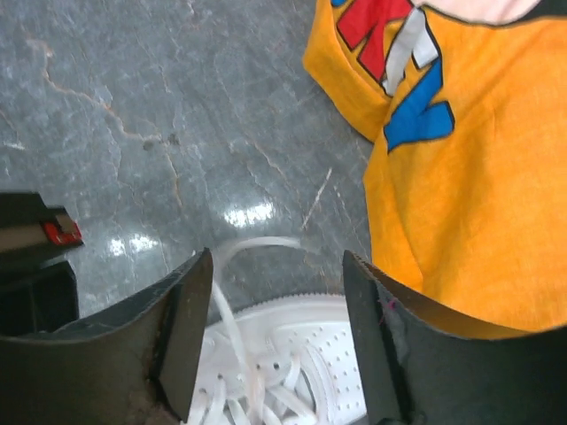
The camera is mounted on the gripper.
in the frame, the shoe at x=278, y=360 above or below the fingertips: below
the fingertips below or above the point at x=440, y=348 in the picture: above
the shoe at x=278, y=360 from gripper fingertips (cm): 12.3
